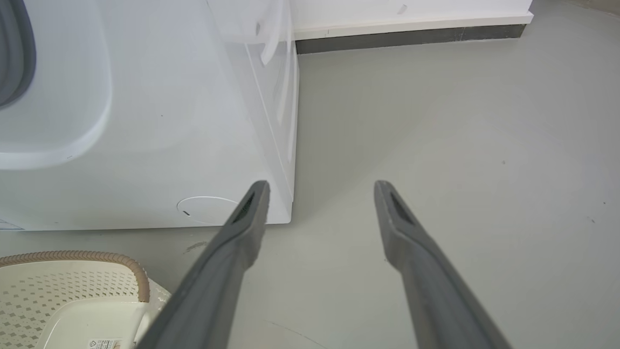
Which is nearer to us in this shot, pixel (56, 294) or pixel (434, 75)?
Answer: Pixel (56, 294).
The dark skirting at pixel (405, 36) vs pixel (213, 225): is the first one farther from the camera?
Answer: Yes.
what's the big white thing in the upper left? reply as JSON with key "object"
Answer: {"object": "washing machine"}
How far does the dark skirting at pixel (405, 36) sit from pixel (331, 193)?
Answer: About 55.8 centimeters.
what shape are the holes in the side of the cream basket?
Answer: small and roundish
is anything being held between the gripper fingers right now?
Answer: No, the gripper fingers are empty.
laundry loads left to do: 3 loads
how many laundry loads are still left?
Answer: There are 3 loads left.
